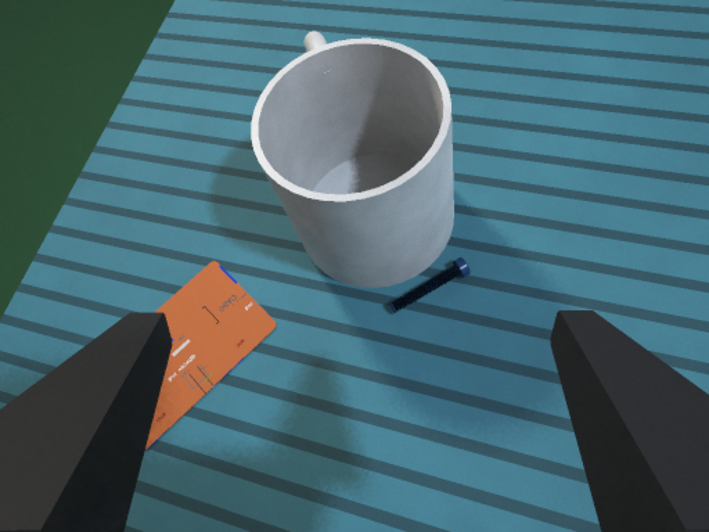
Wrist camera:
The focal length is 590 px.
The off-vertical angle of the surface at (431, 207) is 0 degrees.
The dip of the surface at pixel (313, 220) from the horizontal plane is 90 degrees.
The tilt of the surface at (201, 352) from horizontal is 0 degrees.
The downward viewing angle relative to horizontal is 63 degrees.
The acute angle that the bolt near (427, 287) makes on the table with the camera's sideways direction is 29 degrees.
